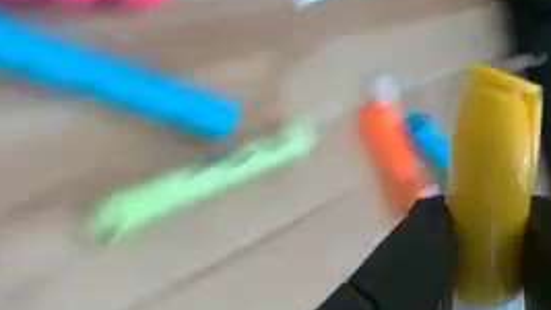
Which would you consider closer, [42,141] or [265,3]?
[42,141]

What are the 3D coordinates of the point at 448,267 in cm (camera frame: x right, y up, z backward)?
(2.1, -1.4, -7.9)

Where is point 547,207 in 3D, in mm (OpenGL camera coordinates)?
(41, -8, -95)

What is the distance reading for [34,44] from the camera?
10.47 inches

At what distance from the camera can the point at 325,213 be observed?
38.2cm

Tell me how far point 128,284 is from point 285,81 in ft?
0.440

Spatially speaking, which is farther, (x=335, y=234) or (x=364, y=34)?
(x=364, y=34)

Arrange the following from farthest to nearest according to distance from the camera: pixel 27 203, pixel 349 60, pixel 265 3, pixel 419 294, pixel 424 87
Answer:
pixel 424 87
pixel 349 60
pixel 265 3
pixel 27 203
pixel 419 294

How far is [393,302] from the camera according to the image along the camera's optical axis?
7.0cm

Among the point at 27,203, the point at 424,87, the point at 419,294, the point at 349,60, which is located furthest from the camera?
the point at 424,87

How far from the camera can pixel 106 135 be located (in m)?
0.299

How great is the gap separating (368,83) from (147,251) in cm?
18.0

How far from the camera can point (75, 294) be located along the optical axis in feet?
0.935

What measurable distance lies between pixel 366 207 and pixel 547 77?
0.264 meters

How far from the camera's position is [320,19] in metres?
0.395

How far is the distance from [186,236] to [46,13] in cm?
11.1

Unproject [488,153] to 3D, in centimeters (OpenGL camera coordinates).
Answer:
(3.0, 0.0, -9.1)

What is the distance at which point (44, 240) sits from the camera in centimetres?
27.9

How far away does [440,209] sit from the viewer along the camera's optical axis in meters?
0.097

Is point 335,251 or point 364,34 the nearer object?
point 335,251

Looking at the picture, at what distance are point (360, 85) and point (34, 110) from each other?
0.197m

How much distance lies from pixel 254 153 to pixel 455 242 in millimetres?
244

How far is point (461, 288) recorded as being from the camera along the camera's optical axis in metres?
0.099
